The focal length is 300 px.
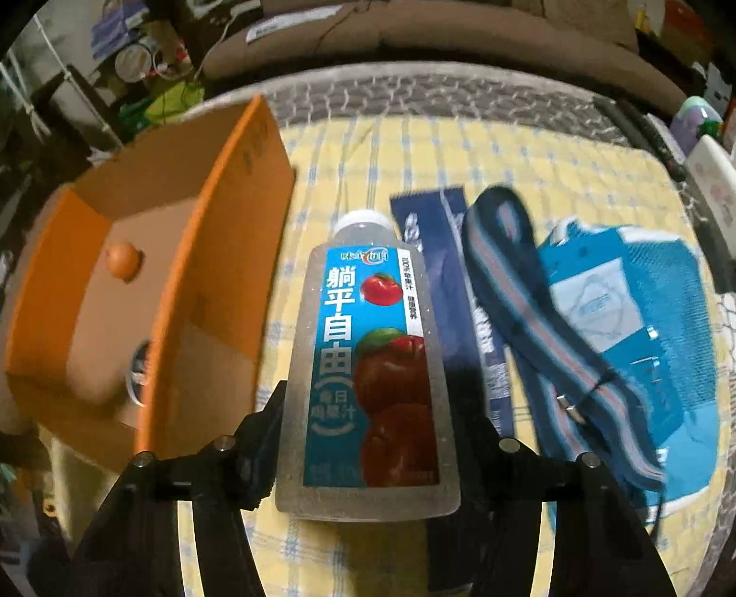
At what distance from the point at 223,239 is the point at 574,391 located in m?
0.21

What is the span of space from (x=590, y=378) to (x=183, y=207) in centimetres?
37.3

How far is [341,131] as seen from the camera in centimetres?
26.5

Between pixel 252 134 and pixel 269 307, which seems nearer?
pixel 252 134

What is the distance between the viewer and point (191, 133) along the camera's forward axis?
0.605ft

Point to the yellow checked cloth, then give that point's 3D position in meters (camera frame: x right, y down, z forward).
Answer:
[469, 149], at (0.093, -0.138, 0.235)

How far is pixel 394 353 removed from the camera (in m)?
0.10

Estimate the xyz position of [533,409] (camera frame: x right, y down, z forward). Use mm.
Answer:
(98, 65, 145)

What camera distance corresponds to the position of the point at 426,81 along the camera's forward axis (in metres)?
0.31

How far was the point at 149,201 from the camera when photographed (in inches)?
9.98

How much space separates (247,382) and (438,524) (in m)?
0.14

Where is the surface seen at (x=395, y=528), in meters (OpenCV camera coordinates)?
(0.016, 0.130, 0.129)

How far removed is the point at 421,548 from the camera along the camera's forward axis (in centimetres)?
12.1

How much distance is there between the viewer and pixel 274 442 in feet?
0.27

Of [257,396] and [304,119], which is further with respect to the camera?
[304,119]

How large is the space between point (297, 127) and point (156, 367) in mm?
293

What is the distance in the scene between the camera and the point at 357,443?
8.1 cm

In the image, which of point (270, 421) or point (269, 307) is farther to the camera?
point (269, 307)
